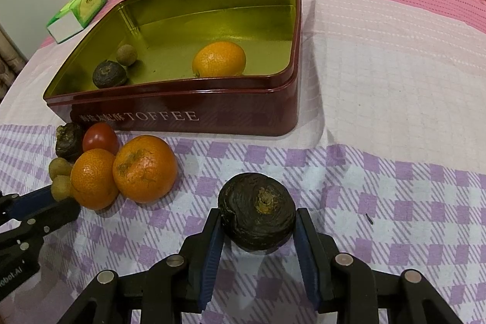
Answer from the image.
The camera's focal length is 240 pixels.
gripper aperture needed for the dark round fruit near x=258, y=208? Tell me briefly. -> Best guess: 3.6 cm.
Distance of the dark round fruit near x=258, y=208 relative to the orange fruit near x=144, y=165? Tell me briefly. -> 6.8 cm or so.
